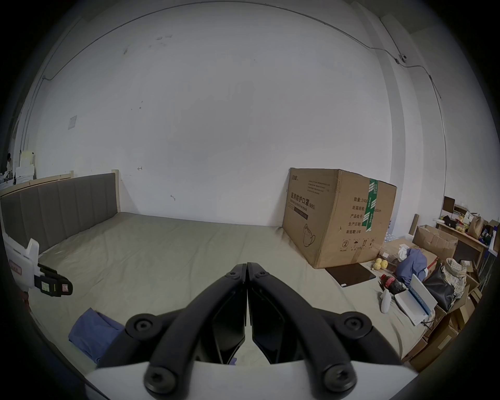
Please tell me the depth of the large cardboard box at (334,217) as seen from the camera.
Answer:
58.9 cm
